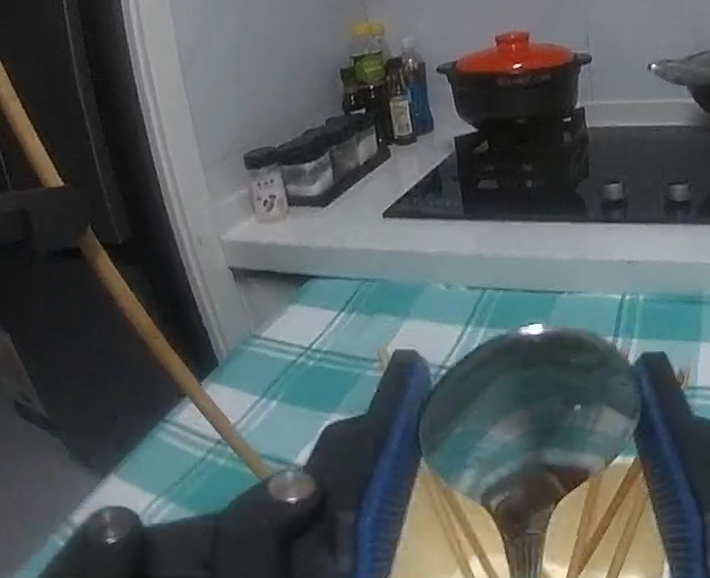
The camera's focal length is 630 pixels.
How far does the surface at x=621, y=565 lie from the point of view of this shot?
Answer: Its depth is about 35.9 cm.
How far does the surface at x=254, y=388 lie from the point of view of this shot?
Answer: Its depth is about 71.0 cm.
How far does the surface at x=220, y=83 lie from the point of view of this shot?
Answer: Its depth is about 94.0 cm.
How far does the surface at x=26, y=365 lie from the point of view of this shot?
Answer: Its depth is about 166.5 cm.
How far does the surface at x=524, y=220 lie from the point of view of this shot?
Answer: Its depth is about 80.8 cm.
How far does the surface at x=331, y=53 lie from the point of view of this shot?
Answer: Its depth is about 117.7 cm.
